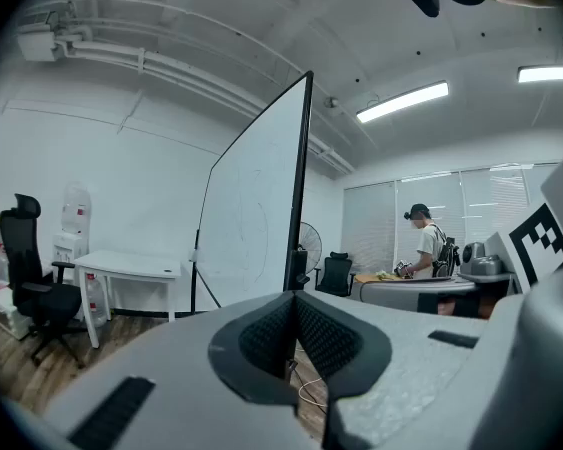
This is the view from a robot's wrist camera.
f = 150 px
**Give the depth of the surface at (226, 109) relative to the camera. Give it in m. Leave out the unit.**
1.92

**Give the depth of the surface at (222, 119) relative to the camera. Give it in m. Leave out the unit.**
1.90

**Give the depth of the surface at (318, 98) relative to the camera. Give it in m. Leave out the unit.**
2.17

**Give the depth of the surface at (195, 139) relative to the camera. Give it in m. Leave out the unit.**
1.70

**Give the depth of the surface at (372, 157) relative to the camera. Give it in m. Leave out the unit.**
2.75

